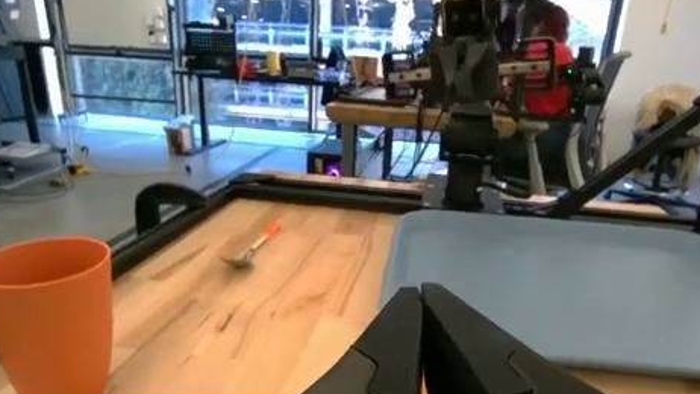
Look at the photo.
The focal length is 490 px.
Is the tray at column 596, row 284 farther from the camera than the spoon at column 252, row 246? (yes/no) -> No
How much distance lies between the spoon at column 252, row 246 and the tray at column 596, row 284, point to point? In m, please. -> It comes to 0.418 m.
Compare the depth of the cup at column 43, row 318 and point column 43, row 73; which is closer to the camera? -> The cup at column 43, row 318.
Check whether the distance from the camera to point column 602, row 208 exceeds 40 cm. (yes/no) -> Yes
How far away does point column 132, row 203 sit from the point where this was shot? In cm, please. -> Approximately 354.6 cm.
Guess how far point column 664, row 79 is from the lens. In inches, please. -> 157.6 in.
